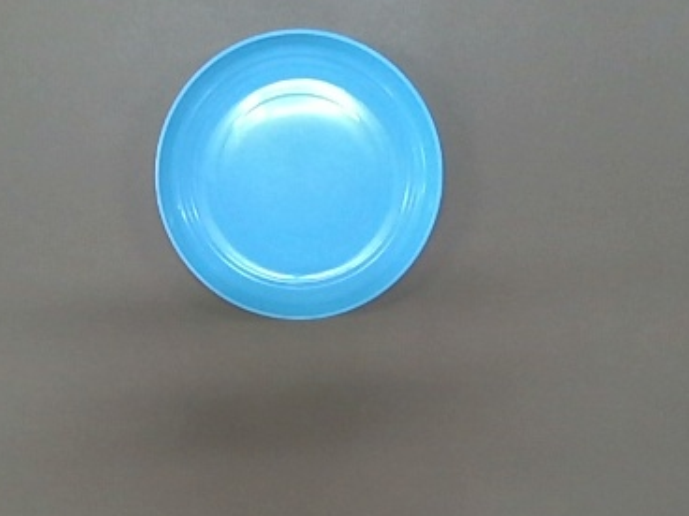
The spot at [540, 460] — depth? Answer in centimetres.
About 57.6 cm

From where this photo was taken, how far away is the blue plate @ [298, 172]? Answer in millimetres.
About 520 mm

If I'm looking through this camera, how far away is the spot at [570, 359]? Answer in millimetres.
About 564 mm

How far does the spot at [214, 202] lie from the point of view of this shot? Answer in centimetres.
About 51.7 cm

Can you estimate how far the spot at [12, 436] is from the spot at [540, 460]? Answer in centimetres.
About 41.6 cm

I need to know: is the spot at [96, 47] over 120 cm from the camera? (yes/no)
No

